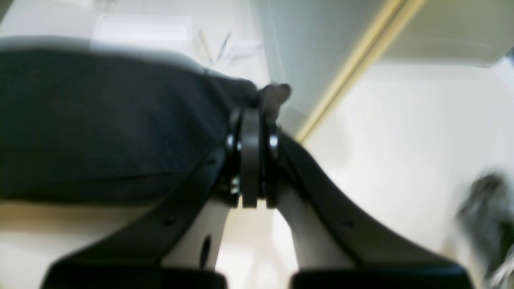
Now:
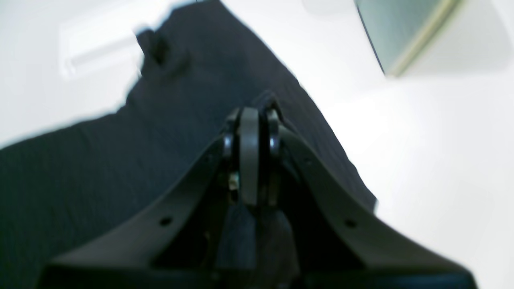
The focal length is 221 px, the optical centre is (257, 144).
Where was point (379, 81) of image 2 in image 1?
hidden
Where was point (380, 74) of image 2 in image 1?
hidden
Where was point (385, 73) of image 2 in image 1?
hidden
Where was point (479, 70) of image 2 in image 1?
[327, 159]
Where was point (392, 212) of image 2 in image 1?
[270, 223]
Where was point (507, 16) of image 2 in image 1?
[346, 135]
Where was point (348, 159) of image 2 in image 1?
hidden
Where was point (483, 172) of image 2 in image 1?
hidden
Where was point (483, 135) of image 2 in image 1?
hidden
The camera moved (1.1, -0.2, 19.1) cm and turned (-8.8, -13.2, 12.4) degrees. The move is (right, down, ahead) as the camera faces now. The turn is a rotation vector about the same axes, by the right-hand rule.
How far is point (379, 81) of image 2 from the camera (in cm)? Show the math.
In image 1: hidden, so can't triangulate
Depth ≈ 24.9 cm
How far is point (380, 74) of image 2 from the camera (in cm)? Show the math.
In image 1: hidden, so can't triangulate
Depth ≈ 25.1 cm
